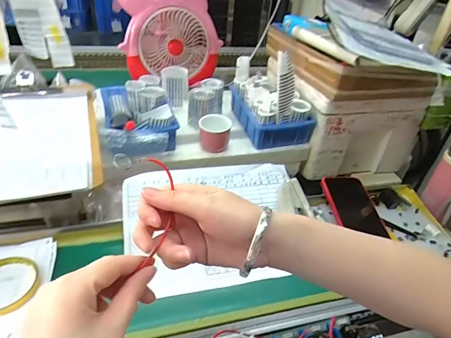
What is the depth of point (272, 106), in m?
0.63
